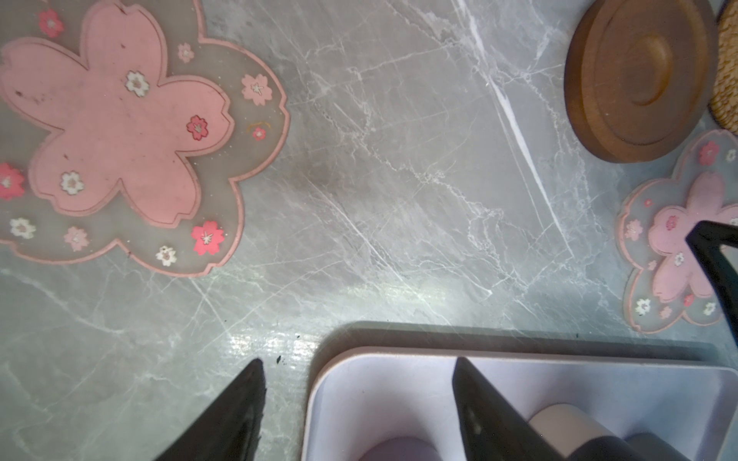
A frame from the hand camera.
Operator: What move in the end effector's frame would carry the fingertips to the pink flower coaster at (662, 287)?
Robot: Right by 24.9 centimetres; down by 4.8 centimetres; forward by 10.3 centimetres.
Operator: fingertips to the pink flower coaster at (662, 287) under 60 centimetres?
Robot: Yes.
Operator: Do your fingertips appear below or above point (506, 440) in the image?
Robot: Above.
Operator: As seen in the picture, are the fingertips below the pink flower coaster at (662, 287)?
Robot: Yes.
